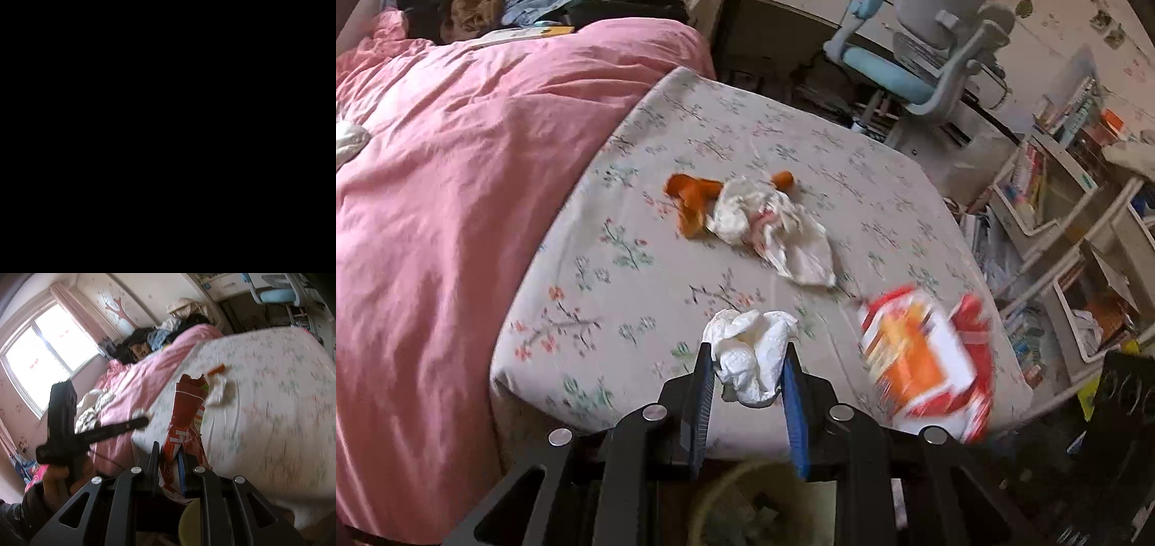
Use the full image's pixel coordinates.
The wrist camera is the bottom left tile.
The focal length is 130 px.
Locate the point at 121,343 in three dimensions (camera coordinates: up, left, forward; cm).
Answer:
(99.9, 65.3, 153.9)

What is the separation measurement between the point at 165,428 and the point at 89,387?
1.40 metres

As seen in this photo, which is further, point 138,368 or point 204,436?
point 138,368

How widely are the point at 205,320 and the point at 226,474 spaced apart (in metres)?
1.02

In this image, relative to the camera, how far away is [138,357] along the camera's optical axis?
1154 mm

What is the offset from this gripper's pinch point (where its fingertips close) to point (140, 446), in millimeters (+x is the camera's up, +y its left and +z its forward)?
(-37, 63, 156)

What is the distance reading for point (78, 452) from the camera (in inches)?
4.28

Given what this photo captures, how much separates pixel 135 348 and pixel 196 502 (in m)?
1.33

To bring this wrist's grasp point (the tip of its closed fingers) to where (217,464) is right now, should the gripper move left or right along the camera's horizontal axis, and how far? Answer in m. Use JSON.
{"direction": "right", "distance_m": 0.064}

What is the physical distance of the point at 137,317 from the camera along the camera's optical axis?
117.4 centimetres

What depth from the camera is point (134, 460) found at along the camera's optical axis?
350 millimetres

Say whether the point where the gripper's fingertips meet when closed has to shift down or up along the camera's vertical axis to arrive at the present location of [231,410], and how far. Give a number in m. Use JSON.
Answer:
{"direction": "up", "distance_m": 0.044}

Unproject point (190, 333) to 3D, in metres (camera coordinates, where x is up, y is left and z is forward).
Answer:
(0.446, -0.126, 0.610)

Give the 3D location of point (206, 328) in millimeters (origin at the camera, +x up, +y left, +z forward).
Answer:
(482, -215, 586)

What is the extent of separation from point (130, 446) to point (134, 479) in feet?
0.98

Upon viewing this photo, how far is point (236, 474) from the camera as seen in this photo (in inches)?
5.05

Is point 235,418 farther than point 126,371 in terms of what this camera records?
No

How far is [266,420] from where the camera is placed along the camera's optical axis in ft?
0.48

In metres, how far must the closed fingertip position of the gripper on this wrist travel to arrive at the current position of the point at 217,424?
0.11

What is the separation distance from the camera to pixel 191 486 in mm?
67

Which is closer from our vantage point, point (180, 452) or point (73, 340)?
point (180, 452)

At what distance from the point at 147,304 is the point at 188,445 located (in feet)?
4.96

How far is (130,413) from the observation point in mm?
399

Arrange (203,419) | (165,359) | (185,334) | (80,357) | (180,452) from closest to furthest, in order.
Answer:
(180,452), (203,419), (165,359), (185,334), (80,357)

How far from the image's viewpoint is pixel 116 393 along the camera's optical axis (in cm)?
69.3

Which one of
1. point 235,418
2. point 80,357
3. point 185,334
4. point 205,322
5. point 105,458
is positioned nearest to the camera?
point 235,418

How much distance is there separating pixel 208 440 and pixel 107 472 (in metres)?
0.30
